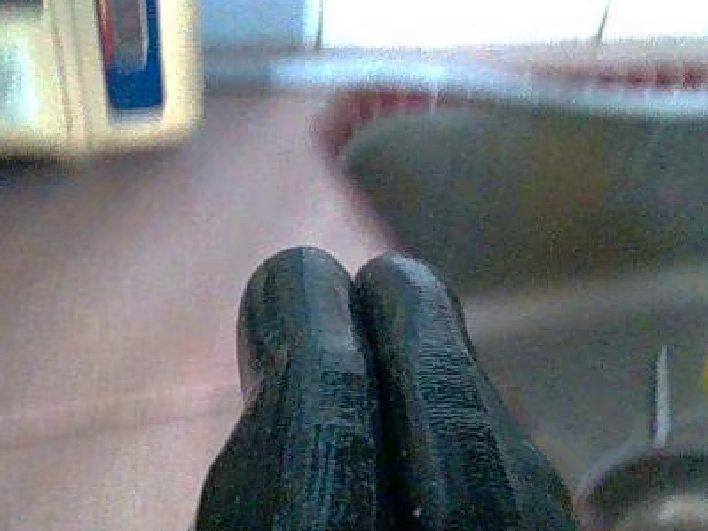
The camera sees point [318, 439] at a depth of 6.1 centimeters.
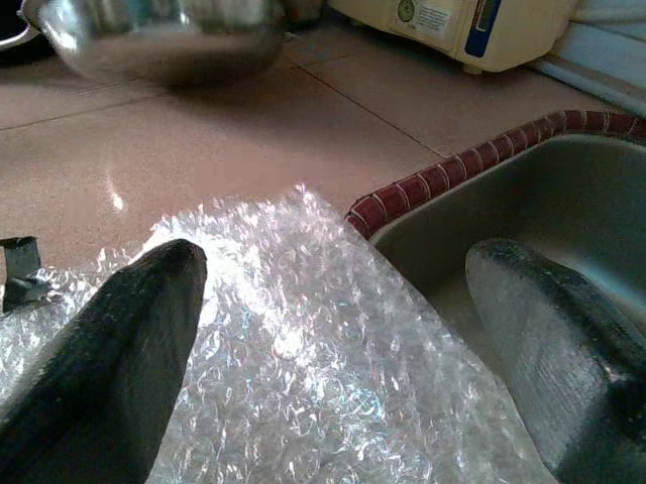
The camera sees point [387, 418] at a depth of 11.8 centimeters.
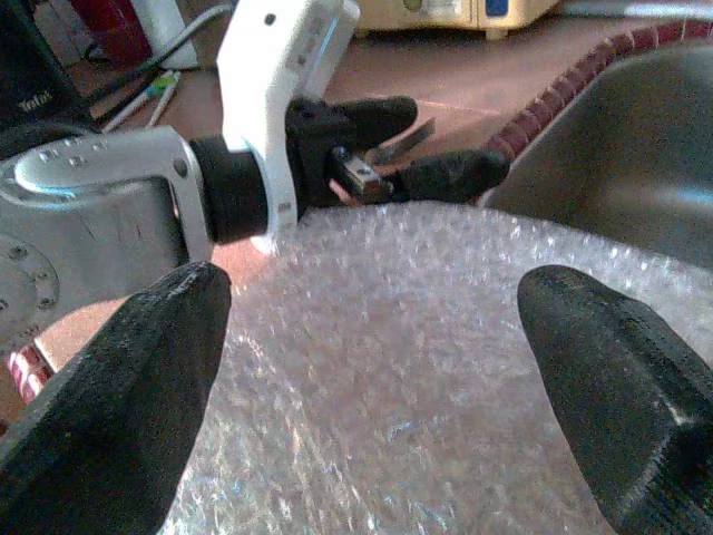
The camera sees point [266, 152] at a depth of 17.7 centimeters.
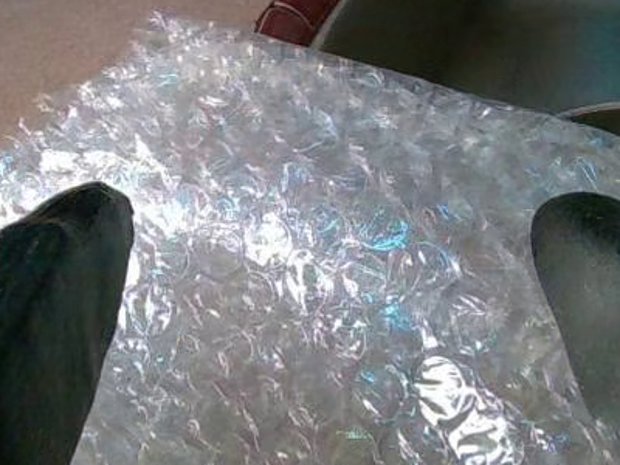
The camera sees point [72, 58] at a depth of 22.2 centimeters.
